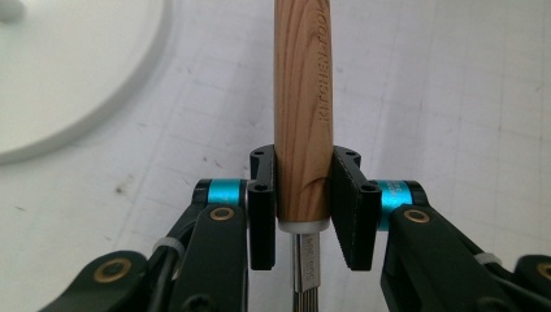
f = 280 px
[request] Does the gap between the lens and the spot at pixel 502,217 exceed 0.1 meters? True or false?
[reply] True.
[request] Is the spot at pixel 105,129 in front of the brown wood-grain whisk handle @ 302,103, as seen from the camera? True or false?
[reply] False.
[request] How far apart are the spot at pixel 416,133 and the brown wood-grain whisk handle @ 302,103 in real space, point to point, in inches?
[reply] ~4.6 inches
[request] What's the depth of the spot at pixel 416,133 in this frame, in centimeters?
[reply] 17.0 centimeters from the camera.
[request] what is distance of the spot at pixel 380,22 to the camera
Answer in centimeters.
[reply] Roughly 19.4 centimeters.
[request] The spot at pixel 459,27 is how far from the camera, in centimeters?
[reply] I'd estimate 19.2 centimeters.
